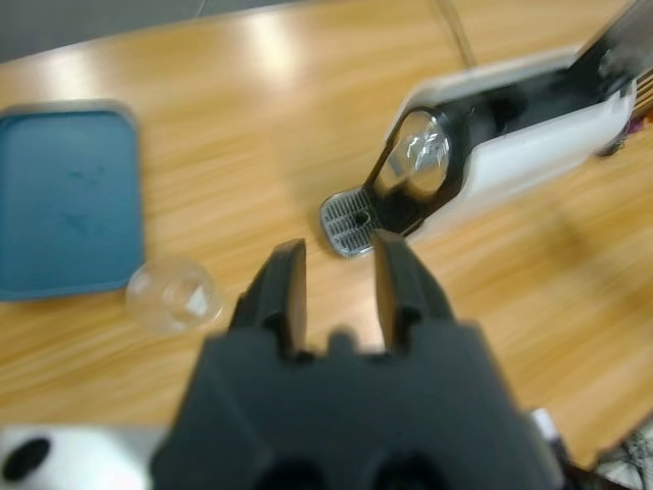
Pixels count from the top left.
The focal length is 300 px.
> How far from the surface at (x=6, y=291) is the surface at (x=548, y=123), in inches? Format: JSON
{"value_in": 21.4}
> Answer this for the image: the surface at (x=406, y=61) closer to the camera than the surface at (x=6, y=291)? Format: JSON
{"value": false}
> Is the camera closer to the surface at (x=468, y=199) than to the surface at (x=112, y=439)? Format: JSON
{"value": true}
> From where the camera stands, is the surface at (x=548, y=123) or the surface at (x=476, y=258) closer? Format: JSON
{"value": "surface at (x=548, y=123)"}
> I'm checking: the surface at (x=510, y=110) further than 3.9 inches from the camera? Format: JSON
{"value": true}
